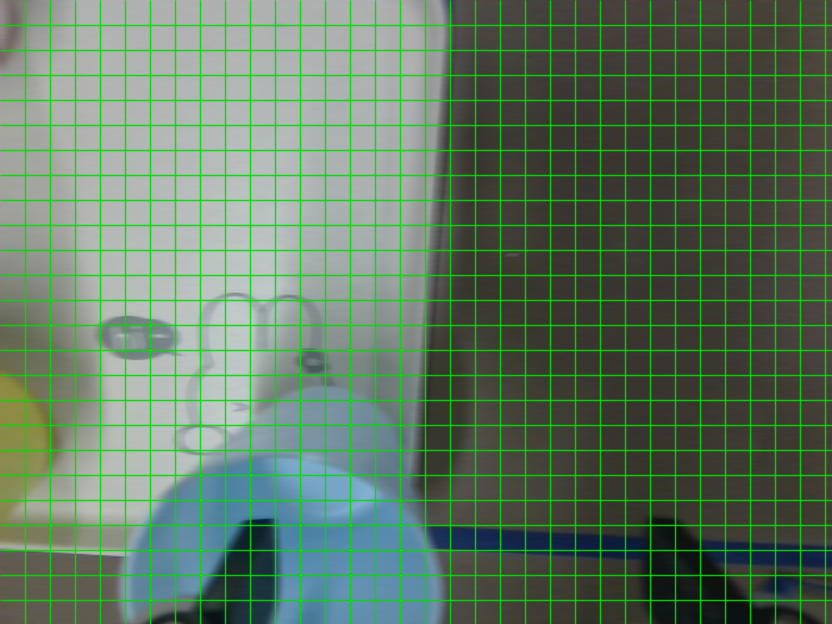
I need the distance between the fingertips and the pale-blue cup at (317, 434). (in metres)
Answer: 0.047
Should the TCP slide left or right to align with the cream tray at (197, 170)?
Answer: left
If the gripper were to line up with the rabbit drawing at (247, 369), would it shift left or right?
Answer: left
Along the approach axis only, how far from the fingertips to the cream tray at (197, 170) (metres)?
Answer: 0.058
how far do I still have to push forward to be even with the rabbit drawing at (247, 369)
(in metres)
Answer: 0.064
